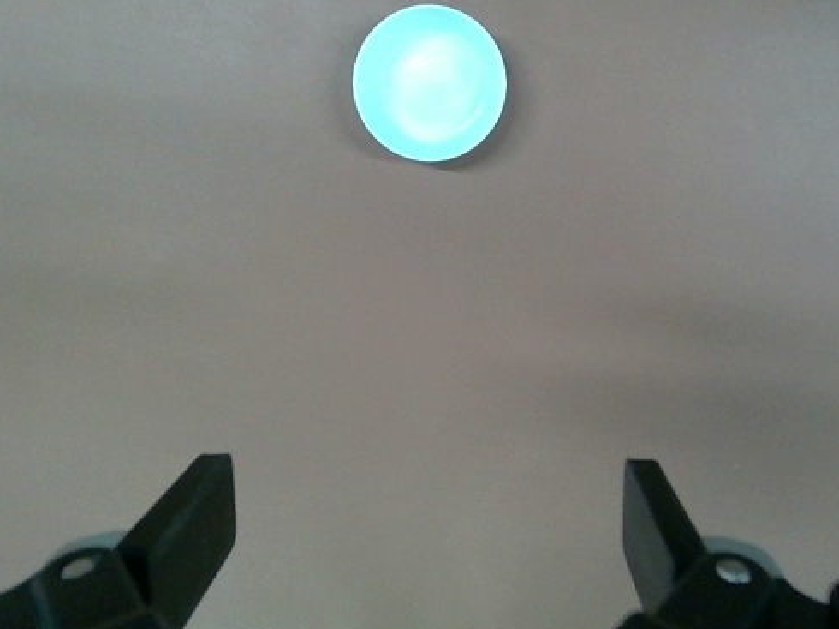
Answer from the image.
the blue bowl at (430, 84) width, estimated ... 122 millimetres
